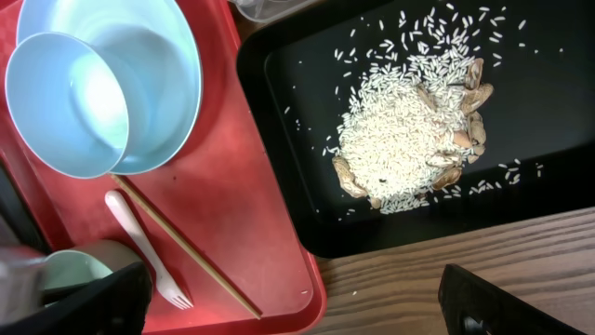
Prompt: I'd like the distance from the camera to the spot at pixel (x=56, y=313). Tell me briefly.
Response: That's 2.4 in.

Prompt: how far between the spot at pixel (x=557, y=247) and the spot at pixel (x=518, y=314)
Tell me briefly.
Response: About 10.0 in.

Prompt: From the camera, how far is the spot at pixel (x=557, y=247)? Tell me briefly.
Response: Estimated at 9.8 in.

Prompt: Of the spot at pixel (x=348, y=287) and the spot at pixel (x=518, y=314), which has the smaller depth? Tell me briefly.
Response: Looks like the spot at pixel (x=518, y=314).

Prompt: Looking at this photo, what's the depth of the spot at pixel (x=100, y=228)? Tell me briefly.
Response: I'd say 13.4 in.

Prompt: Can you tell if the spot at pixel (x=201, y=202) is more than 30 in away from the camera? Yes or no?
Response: no

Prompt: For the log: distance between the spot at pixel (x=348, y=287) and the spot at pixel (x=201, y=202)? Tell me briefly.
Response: Around 6.6 in.

